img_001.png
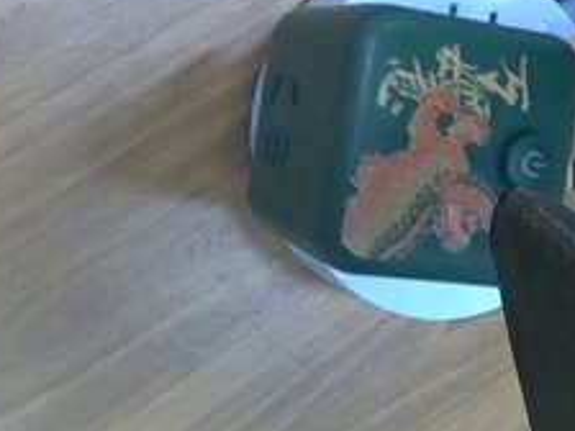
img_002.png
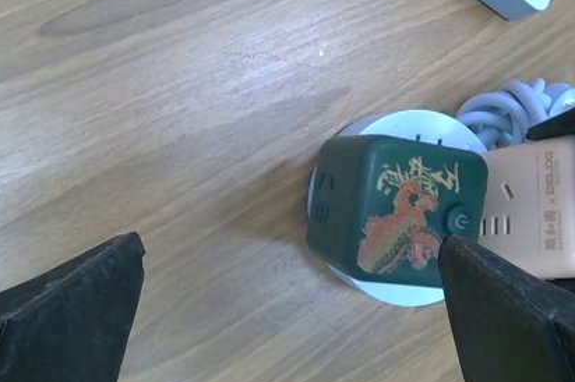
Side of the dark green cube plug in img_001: right.
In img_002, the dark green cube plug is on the right.
